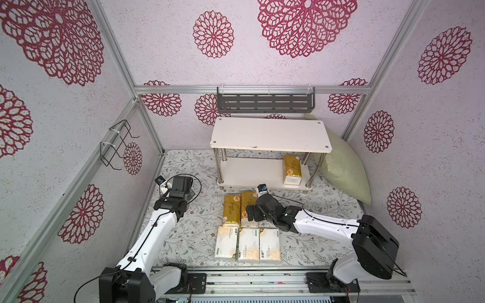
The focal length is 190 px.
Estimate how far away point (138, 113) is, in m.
1.027
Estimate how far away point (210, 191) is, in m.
1.046
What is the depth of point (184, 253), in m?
0.833
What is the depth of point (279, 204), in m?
0.668
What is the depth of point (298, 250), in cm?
84.2
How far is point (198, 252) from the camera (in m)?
0.837
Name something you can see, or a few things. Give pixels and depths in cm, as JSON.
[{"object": "white two-tier shelf", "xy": [310, 135], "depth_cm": 81.3}]
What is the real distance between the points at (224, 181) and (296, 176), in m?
0.371
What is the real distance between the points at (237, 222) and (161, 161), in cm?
70.1
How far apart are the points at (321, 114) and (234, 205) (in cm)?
73.7
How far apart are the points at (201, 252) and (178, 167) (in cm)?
53.8
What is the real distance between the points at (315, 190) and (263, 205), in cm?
51.3
